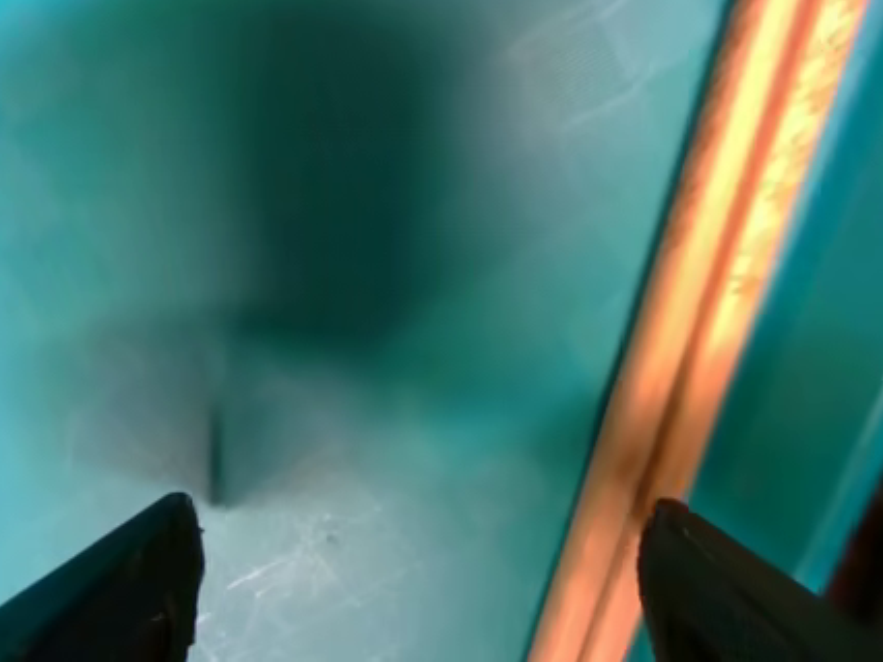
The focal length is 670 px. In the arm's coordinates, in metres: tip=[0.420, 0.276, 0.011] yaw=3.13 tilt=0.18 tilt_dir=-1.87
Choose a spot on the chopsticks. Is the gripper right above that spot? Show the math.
Chopsticks: pixel (704, 311)
Spot straight below the gripper: (413, 494)
Error right in the picture ≈ 0.041 m
Error up in the picture ≈ 0.030 m
Picture right, in the arm's axes = (cos(yaw), sin(yaw)) = (cos(3.13), sin(3.13)) = (-1.000, 0.012)
Picture up, in the arm's axes = (-sin(yaw), cos(yaw)) = (-0.012, -1.000)
Move = error right × picture right + error up × picture up = 0.041 × (-1.000, 0.012) + 0.030 × (-0.012, -1.000) = (-0.041, -0.030) m
Goal = tip + move = (0.420, 0.276) + (-0.041, -0.030) = (0.379, 0.246) m
Distance to move = √((-0.041)² + (-0.030)²) = 0.051 m
Lined up (within 0.02 m)? 0.051 ≥ 0.02, so no
